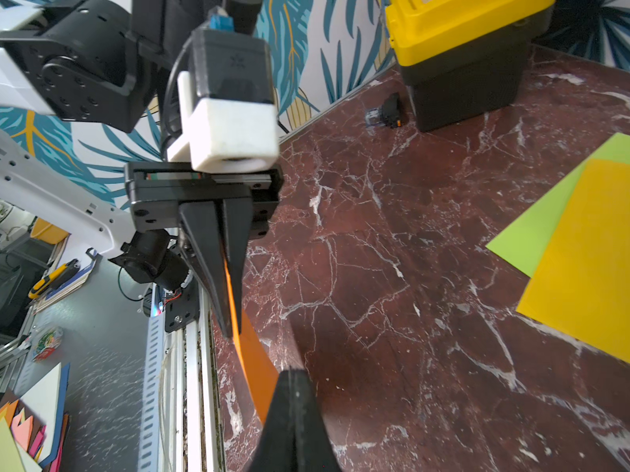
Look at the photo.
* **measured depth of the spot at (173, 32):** 6.2 inches
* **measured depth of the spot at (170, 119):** 7.2 inches
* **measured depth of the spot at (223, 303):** 6.1 inches
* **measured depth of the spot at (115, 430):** 15.8 inches
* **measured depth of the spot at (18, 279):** 67.0 inches
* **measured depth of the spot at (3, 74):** 6.7 inches
